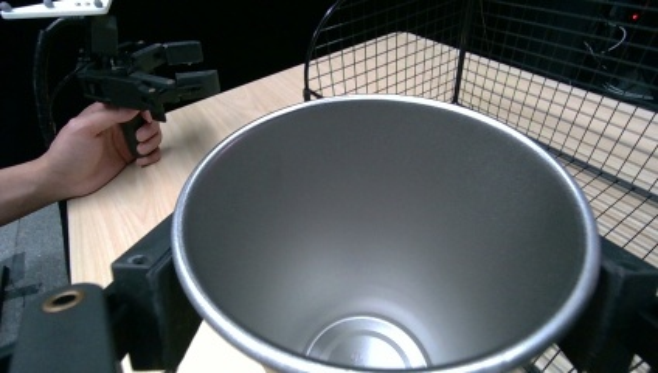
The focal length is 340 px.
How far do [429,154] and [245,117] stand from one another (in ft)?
1.34

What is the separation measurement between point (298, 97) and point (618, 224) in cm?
39.6

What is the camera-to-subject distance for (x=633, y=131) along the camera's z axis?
0.36m

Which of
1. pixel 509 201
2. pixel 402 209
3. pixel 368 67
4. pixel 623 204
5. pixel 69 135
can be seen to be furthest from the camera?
pixel 368 67

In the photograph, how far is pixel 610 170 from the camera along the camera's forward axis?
31.9 cm

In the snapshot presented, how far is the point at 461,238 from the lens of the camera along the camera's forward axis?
3.91 inches

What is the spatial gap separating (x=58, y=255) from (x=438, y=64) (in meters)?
1.44

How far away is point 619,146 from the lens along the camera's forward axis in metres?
0.34

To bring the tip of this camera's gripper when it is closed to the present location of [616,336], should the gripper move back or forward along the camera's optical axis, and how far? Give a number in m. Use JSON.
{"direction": "back", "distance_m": 0.051}

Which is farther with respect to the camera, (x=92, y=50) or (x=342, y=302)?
(x=92, y=50)

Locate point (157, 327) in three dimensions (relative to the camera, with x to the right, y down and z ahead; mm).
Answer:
(-32, 26, 63)

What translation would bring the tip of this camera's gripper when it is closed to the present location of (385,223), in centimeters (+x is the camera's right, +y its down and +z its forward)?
(1.1, 0.6, 0.5)

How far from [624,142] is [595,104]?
78mm

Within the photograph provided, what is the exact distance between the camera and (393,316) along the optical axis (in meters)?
0.12

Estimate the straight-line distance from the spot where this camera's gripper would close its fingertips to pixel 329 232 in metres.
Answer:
0.01

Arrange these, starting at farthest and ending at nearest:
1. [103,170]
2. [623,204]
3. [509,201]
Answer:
[103,170] > [623,204] > [509,201]

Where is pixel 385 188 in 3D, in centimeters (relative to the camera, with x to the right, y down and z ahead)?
(1.9, 0.1, 11.2)

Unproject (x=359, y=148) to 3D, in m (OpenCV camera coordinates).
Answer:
(0.010, -0.012, 0.106)

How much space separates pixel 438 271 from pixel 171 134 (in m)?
0.44

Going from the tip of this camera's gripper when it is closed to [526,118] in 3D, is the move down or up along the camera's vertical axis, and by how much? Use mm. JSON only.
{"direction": "up", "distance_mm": 85}

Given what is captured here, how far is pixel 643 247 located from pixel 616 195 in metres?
0.06

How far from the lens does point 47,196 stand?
13.86 inches

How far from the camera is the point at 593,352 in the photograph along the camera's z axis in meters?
0.06

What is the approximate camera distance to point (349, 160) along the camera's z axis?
108 millimetres

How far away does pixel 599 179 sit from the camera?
0.31 meters

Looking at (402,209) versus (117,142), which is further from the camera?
(117,142)

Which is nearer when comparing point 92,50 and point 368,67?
point 92,50
